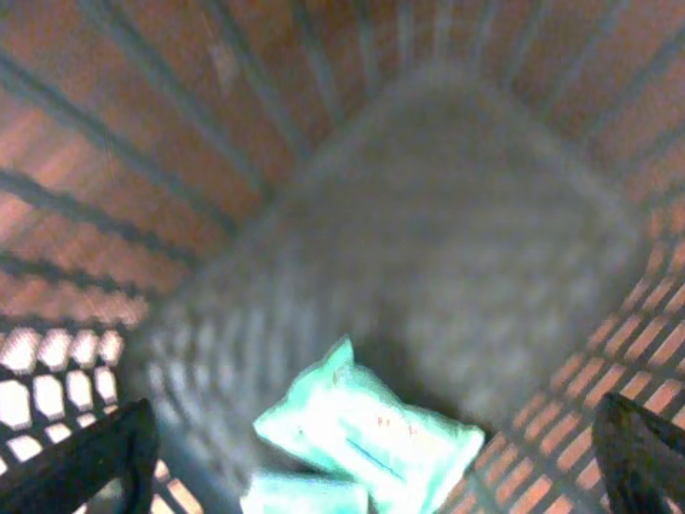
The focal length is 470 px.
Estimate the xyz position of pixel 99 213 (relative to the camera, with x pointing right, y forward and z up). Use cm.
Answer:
(-11.7, 23.3, 2.1)

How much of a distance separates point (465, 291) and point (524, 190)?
0.291ft

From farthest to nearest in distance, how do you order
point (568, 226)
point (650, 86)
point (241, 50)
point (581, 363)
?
point (568, 226)
point (581, 363)
point (650, 86)
point (241, 50)

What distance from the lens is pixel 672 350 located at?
21.7 centimetres

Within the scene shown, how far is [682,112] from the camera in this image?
0.235 meters

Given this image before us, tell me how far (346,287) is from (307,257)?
3.7 centimetres

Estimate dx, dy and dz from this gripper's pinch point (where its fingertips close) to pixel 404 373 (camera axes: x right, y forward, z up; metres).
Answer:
(0.037, 0.230, -0.048)

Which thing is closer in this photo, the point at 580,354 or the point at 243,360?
the point at 580,354

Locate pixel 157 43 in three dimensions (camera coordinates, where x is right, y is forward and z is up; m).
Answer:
(-0.071, 0.185, 0.083)

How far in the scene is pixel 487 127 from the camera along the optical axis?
34.9cm

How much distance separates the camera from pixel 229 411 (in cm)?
33.7

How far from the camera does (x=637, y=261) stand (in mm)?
304

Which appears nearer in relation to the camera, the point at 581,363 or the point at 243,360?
the point at 581,363

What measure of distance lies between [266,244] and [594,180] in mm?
249

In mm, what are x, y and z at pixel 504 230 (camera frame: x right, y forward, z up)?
(119, 332, 19)

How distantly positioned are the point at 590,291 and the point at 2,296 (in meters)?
0.347

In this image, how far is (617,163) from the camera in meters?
0.302

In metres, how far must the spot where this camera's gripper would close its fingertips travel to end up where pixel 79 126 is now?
0.167

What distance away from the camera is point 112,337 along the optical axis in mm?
325

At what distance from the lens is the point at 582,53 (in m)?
0.264

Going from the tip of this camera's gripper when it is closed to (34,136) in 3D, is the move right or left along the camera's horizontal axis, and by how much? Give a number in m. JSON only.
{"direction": "left", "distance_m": 0.119}

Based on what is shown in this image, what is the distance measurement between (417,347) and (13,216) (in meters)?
0.241

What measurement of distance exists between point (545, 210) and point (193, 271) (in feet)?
0.861

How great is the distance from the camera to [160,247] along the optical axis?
0.962 feet

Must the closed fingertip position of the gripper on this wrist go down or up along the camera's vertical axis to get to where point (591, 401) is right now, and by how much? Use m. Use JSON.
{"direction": "down", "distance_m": 0.046}

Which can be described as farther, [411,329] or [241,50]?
[411,329]

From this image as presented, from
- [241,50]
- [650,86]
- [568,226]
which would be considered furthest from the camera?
[568,226]
